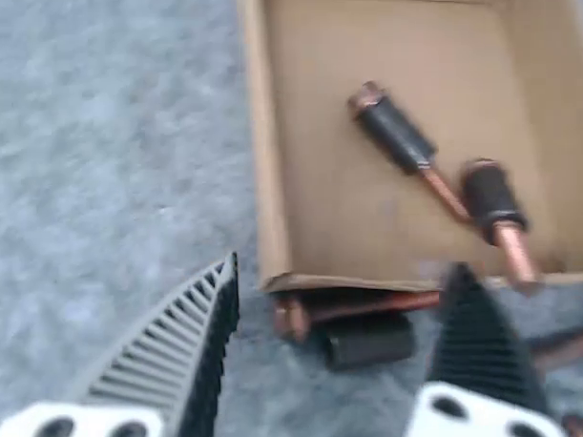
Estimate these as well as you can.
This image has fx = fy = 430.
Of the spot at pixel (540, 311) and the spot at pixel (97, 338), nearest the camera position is the spot at pixel (97, 338).
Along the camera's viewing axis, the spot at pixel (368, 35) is 21.8 centimetres out.
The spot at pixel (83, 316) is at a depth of 15.9 centimetres.
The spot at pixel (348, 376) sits 17.1 centimetres from the camera.
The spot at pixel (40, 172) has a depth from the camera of 17.1 centimetres.
